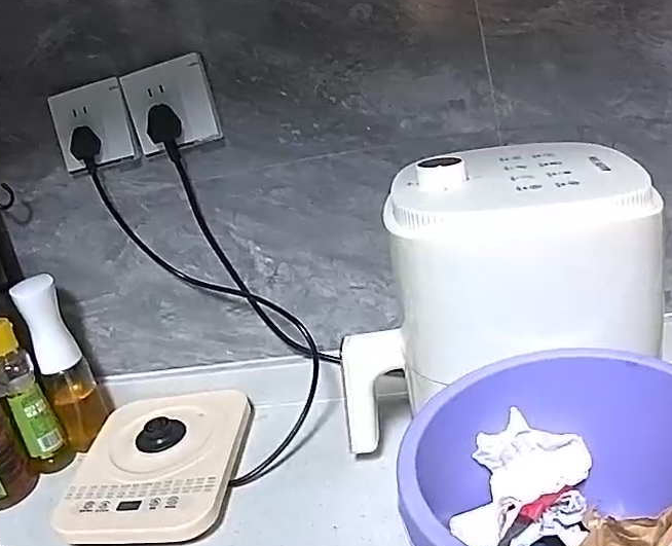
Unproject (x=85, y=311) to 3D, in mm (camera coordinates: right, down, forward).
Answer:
(-293, 40, 699)

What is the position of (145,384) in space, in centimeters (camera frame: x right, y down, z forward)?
(-22.6, 13.0, 71.8)

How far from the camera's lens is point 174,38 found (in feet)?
1.876

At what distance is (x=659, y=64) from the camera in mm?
531

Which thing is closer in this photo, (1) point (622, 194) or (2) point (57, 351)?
(1) point (622, 194)

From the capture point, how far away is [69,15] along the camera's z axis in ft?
1.863

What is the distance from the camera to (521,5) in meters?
0.531

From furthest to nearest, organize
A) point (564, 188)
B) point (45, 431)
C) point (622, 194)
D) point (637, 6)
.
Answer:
point (45, 431) > point (637, 6) > point (564, 188) > point (622, 194)

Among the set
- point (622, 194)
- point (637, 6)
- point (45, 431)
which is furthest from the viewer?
point (45, 431)

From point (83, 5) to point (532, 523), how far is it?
60.3 cm

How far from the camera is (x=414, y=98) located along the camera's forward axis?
0.576 m

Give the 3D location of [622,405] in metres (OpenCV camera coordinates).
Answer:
(0.185, 0.078, 0.367)

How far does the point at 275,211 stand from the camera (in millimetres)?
632

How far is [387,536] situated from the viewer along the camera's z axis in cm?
48.1

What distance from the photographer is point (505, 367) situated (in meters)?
0.381

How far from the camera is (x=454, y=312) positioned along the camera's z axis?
40.6cm

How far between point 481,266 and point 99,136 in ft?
1.378

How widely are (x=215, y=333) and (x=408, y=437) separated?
1.315 feet

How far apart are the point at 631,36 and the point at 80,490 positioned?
0.696 metres

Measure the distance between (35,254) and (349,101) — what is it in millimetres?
397

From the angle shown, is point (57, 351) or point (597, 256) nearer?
point (597, 256)

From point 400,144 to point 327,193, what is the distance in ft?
0.287

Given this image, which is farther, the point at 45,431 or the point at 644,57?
the point at 45,431
